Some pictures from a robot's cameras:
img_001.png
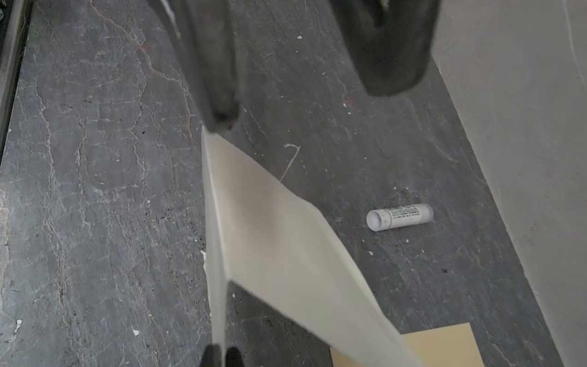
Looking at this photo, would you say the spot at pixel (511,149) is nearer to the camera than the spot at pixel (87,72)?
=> No
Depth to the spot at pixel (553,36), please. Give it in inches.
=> Around 23.3 in
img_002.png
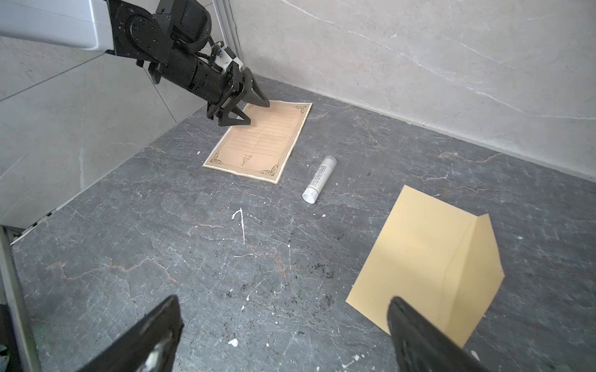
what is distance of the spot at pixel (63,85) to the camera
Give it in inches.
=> Around 17.7 in
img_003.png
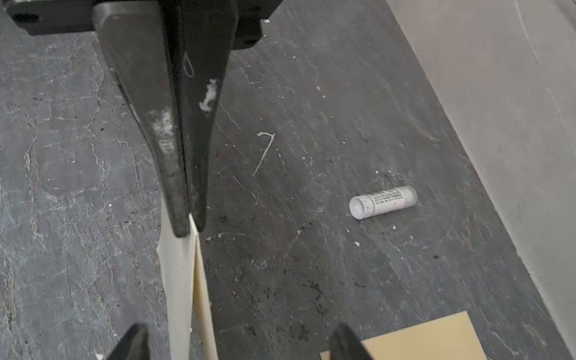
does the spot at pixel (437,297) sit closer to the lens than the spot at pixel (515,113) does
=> Yes
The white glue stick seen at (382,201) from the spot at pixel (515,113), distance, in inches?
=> Around 12.3 in
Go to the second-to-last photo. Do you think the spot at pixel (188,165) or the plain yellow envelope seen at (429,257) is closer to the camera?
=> The plain yellow envelope seen at (429,257)
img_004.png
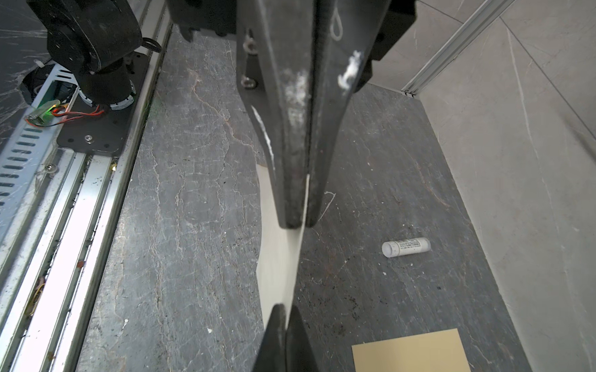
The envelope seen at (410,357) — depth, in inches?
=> Around 13.9 in
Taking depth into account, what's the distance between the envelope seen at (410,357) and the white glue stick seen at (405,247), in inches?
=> Around 6.1 in
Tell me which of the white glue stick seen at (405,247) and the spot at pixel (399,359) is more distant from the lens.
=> The white glue stick seen at (405,247)
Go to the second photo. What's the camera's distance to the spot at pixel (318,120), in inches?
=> Around 20.1 in
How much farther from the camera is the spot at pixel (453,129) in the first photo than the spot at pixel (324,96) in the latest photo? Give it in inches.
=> 22.3 in
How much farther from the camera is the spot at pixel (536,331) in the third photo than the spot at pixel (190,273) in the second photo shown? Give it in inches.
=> 9.2 in
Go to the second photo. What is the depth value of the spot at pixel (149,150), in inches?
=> Around 21.1 in
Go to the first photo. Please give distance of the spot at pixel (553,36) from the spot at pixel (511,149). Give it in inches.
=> Around 6.7 in
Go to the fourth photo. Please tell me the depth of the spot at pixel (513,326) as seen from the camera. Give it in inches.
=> Around 18.4 in
